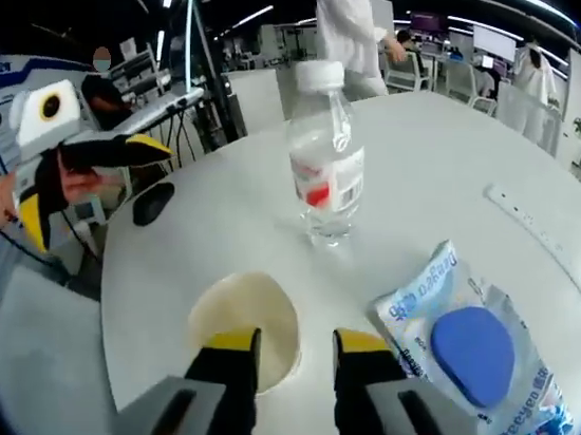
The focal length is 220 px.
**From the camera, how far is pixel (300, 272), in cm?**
Looks like 21.5 centimeters.

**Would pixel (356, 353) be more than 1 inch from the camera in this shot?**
Yes.

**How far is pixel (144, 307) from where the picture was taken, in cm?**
About 20.6 centimeters from the camera.

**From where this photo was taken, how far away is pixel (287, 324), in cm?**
That's 10.3 centimeters.

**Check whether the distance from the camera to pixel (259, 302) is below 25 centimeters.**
Yes.

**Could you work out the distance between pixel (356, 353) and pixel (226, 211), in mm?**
I get 259 millimeters.

